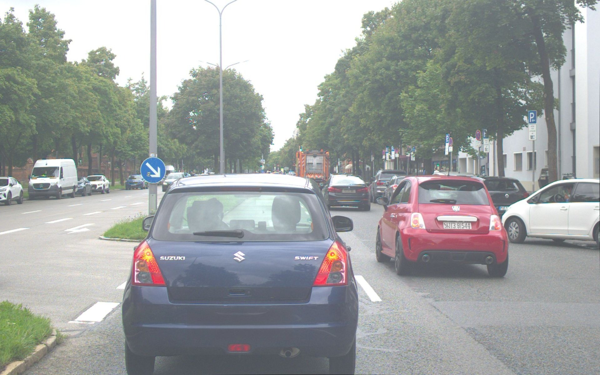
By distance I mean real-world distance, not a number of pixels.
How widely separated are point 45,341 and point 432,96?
44.0 metres

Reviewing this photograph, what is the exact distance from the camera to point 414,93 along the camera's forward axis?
52.0 meters

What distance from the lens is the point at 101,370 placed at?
24.1 ft

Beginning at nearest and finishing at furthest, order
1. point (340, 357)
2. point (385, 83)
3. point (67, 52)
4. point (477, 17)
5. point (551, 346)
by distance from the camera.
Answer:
point (340, 357), point (551, 346), point (477, 17), point (385, 83), point (67, 52)

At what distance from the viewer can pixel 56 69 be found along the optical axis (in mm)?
68839

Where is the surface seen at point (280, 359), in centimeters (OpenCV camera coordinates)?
(-12, 116, 712)

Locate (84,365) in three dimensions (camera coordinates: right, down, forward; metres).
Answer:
(-1.66, 1.41, 8.34)

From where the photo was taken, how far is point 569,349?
935cm

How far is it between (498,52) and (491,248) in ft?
81.6

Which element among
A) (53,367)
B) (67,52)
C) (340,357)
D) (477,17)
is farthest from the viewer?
(67,52)

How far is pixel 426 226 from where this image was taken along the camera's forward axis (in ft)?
48.6

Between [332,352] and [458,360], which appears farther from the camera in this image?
[458,360]

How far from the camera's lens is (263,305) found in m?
7.14

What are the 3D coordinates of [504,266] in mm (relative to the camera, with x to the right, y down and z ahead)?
(2817, 1125, 14620)

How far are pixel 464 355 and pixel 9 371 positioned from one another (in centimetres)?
374

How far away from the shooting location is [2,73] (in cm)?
5407

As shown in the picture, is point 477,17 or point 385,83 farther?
point 385,83

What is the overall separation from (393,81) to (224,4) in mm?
10114

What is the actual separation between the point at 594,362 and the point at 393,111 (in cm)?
4957

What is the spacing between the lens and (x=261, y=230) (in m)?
7.47

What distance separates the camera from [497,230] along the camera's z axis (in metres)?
14.6

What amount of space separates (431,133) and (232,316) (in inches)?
1797

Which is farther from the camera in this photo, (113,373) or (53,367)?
(53,367)
